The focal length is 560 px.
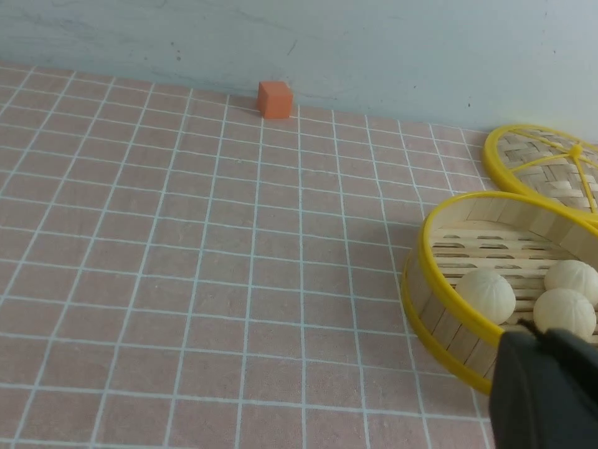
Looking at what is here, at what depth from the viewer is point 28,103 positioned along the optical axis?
0.666 meters

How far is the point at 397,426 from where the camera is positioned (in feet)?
1.398

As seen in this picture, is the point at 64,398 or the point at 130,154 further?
the point at 130,154

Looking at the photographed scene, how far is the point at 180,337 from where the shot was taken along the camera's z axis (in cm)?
45.4

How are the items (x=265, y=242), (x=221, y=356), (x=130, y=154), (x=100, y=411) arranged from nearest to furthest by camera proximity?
(x=100, y=411) < (x=221, y=356) < (x=265, y=242) < (x=130, y=154)

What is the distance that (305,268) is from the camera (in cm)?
54.0

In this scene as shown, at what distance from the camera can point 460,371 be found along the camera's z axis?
0.467 meters

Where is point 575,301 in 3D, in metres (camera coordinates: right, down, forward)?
(0.236, 0.066, 0.474)

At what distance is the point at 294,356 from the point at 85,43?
1.654 ft

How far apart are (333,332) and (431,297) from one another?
8.9 centimetres

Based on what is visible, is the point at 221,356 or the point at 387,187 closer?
the point at 221,356

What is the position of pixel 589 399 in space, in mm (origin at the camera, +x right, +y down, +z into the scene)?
(45, 27, 85)

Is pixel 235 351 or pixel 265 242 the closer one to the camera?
pixel 235 351

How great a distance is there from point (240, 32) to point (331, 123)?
0.538 ft

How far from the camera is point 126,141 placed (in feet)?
2.109

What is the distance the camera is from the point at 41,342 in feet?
1.406

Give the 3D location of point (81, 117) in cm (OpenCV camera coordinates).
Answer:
(-25.1, -12.4, 66.3)

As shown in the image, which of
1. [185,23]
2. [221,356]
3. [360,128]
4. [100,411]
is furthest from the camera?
[360,128]

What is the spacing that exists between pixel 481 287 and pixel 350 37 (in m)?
0.397

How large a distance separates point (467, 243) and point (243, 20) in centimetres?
38.9

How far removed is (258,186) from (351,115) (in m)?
0.232

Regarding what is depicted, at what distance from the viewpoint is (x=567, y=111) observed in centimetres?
79.7

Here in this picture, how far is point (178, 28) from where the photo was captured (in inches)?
28.11
